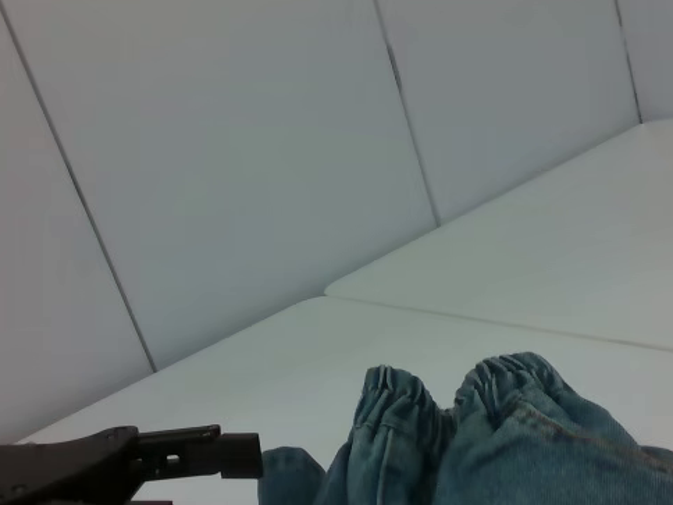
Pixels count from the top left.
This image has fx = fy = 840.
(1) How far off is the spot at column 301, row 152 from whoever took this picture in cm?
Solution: 91.2 cm.
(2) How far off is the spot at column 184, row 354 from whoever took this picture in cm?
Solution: 88.3 cm.
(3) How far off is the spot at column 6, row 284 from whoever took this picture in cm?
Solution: 78.2 cm.
